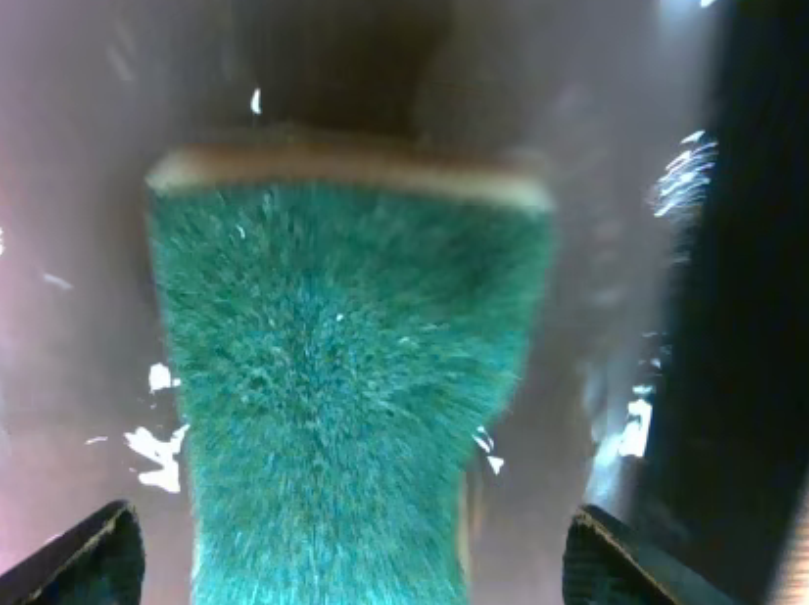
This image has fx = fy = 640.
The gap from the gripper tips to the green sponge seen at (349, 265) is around 0.043 m.
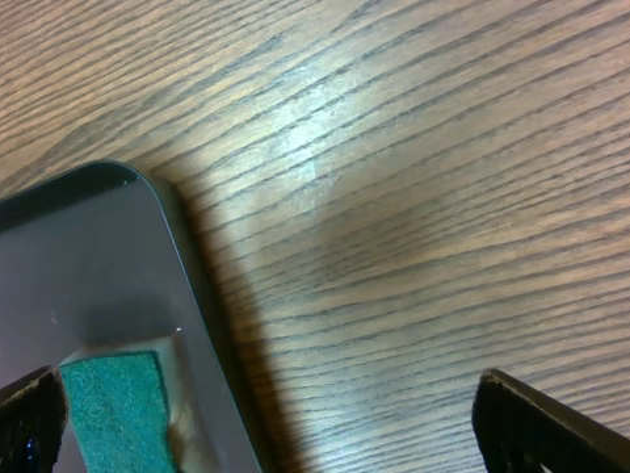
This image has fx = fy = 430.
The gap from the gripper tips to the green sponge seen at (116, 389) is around 0.139 m.
